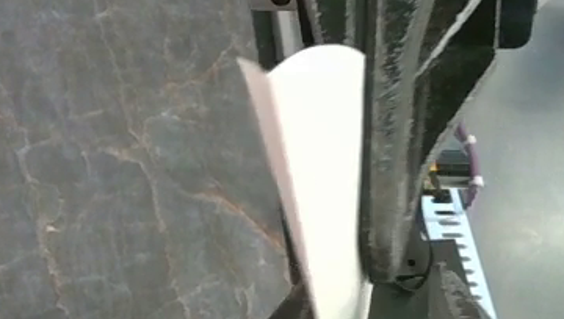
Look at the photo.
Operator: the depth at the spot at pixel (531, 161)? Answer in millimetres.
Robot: It's about 581 millimetres away.
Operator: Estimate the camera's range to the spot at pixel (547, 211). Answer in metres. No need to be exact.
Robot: That's 0.55 metres.
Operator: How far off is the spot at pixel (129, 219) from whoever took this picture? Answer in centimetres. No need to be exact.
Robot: Around 47 centimetres.
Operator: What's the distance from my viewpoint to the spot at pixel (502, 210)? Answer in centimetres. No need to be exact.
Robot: Its depth is about 54 centimetres.
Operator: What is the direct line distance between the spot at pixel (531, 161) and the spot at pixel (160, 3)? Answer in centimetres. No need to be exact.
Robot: Just about 35 centimetres.
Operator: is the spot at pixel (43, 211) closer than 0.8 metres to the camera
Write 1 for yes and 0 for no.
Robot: 1
